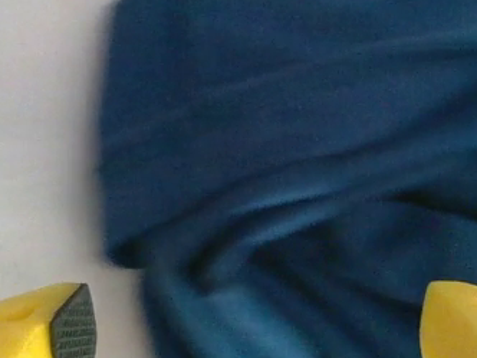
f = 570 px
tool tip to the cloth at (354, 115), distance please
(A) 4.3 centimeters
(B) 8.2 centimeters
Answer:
B
